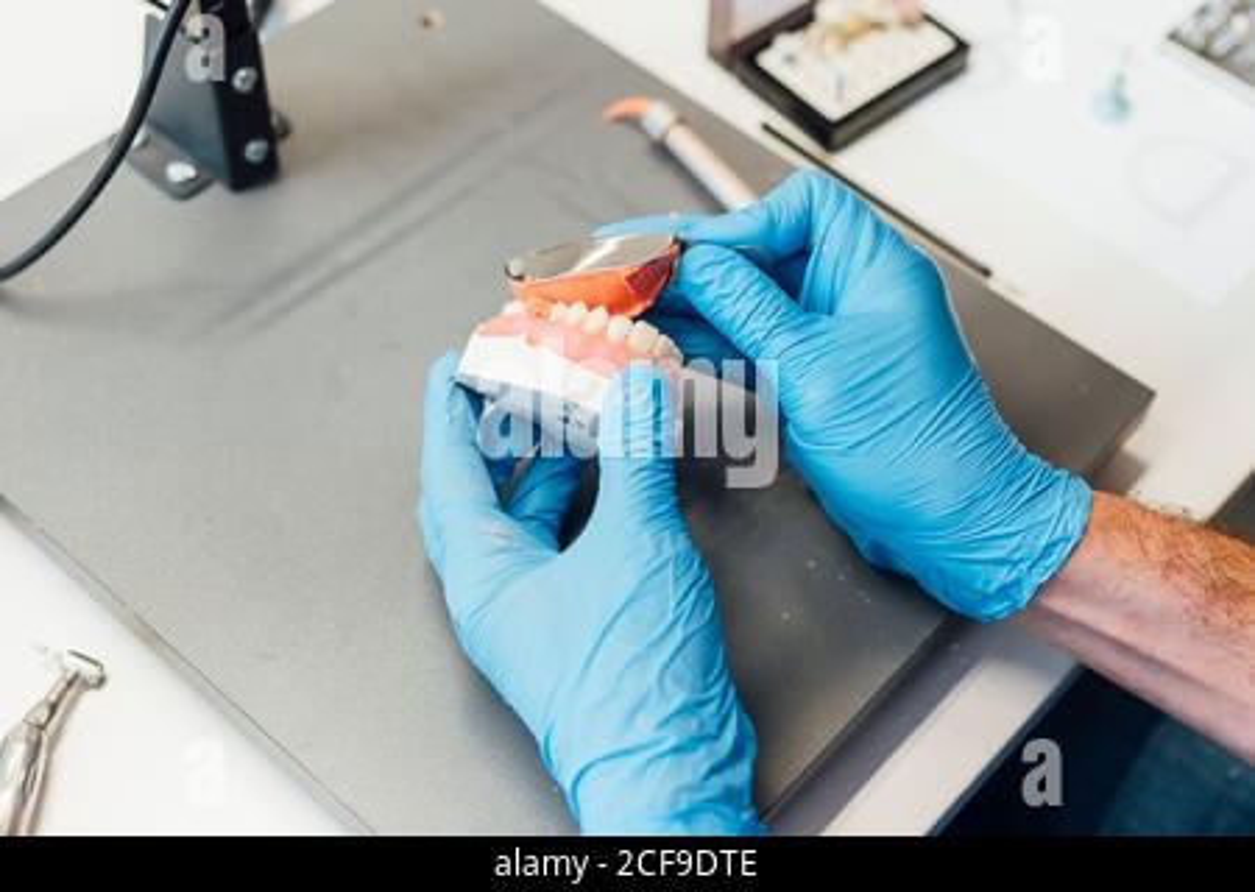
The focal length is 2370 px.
<question>The metal dental tool seen at <684, 149> width (mm)?</question>
<answer>approximately 12 mm</answer>
<question>What's the camera depth reading for the blue latex glove seen at <877, 391> (mm)?</question>
<answer>approximately 765 mm</answer>
<question>What is the true length of the white plaster dental cast seen at <559, 363>, not its size in pixels (mm)?</question>
<answer>approximately 69 mm</answer>
